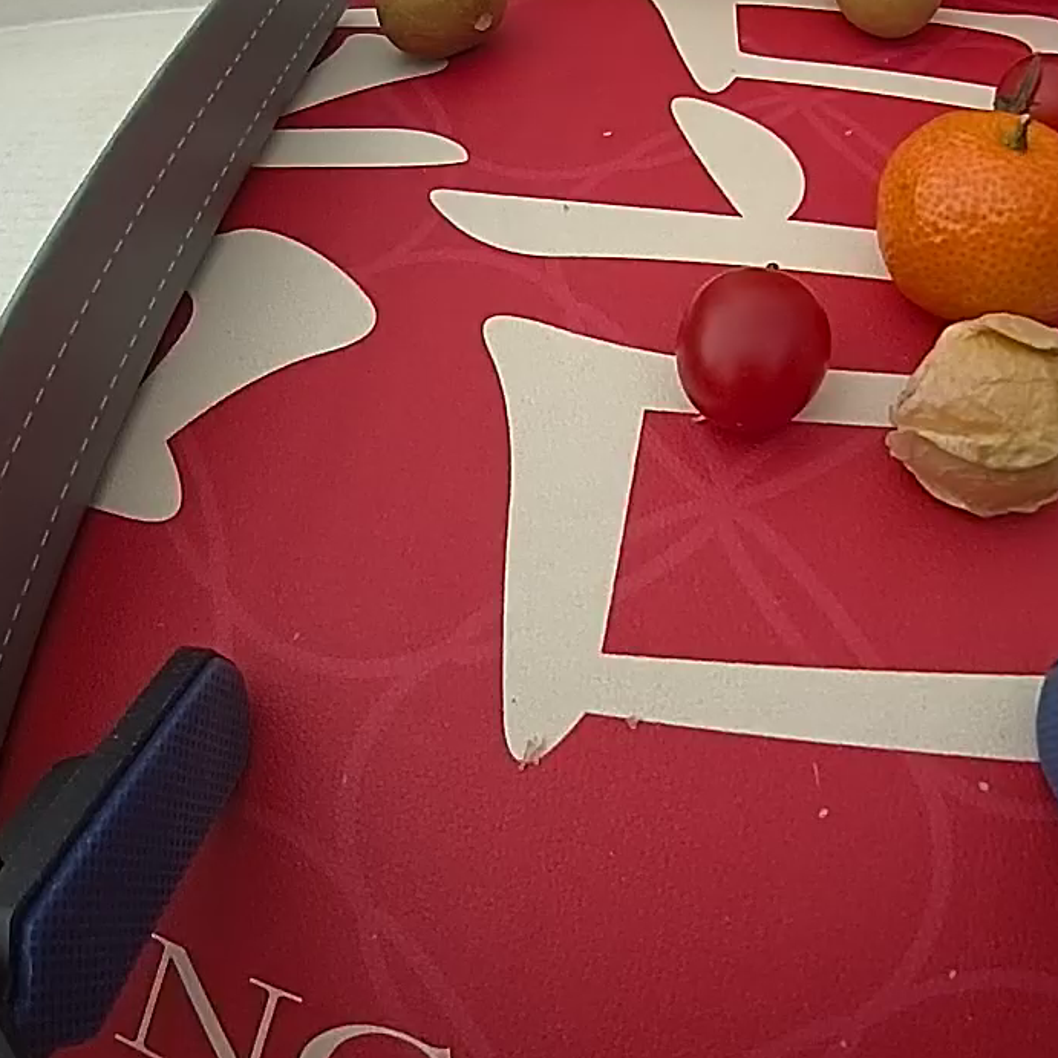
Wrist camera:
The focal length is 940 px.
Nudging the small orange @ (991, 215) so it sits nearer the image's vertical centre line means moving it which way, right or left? left
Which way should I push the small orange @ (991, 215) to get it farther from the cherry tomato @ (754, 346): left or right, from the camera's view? right
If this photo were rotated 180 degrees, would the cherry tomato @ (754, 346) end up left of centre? yes
